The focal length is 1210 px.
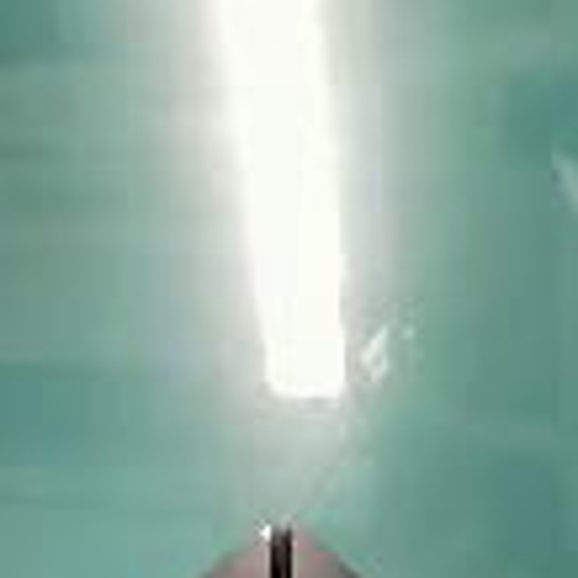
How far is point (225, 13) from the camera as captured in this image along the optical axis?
0.298 metres

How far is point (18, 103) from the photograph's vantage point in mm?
321

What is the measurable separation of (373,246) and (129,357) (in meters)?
0.078

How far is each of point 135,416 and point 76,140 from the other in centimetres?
8.0

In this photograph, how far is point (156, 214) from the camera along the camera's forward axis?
32.0 centimetres

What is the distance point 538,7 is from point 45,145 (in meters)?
0.130

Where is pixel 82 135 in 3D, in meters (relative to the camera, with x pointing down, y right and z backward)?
(-0.040, -0.054, -0.319)

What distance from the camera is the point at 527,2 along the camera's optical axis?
27.9 centimetres

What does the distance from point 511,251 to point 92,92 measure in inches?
4.46

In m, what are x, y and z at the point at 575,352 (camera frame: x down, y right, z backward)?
(0.016, 0.070, -0.302)

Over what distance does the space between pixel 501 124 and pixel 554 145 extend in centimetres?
1.3

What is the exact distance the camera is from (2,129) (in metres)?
0.324

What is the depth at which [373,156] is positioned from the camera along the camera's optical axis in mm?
299

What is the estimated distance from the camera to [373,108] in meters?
0.296

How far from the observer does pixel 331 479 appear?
1.089 feet

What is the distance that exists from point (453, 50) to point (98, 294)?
11.6cm

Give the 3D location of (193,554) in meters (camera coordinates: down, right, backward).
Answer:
(0.078, -0.028, -0.353)

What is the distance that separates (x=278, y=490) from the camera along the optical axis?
0.338 metres
